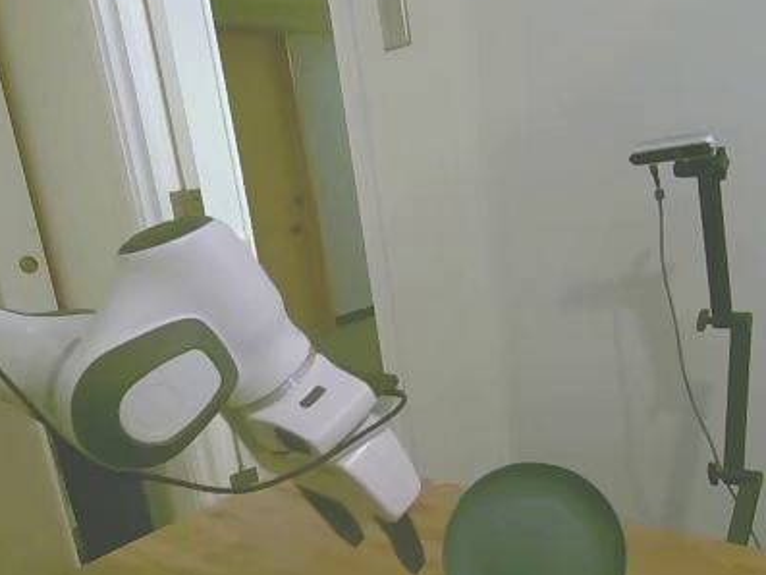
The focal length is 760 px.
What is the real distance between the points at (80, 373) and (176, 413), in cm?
6.3
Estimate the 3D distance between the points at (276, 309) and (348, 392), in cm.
7.9
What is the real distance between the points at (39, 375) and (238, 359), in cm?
13.9
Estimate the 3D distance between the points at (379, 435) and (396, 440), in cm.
1.5
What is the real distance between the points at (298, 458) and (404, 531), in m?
0.108
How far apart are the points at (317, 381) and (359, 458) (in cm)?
6.8
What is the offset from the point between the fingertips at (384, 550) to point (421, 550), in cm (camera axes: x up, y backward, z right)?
0.9, 3.8, 3.4
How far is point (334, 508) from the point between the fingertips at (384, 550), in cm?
6.1
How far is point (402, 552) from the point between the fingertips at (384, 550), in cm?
6.2
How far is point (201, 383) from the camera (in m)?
0.501
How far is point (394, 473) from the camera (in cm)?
56.6
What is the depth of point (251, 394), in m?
0.554
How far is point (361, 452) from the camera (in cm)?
55.2
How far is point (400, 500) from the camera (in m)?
0.572
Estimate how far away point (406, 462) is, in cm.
57.3
